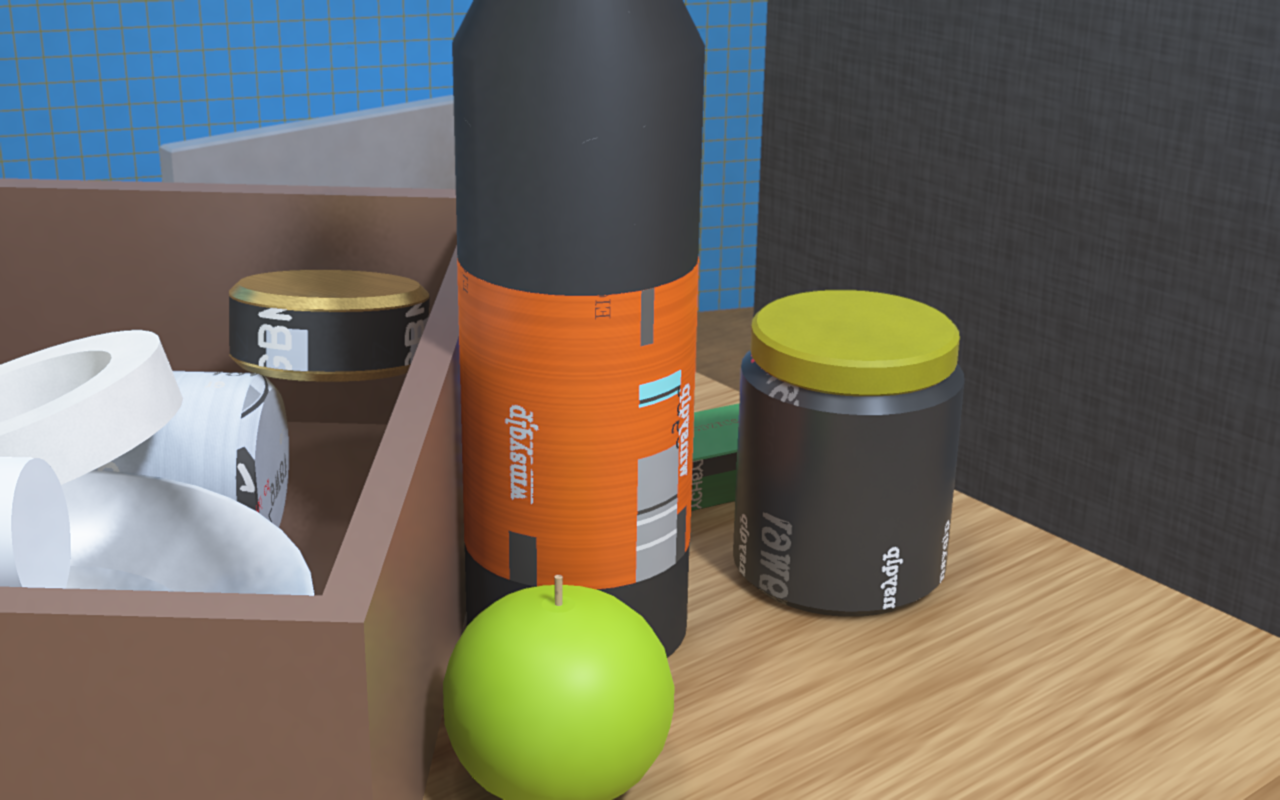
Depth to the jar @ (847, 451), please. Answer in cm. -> 68.5 cm
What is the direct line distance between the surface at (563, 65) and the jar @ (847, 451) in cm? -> 19.6 cm
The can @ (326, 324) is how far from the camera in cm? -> 72.8 cm
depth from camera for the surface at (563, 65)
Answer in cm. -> 58.0 cm
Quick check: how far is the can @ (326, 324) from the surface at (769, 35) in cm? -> 67.7 cm
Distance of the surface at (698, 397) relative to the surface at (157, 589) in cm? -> 34.8 cm
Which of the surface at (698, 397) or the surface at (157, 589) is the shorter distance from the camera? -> the surface at (157, 589)
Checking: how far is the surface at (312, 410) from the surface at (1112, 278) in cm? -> 53.6 cm
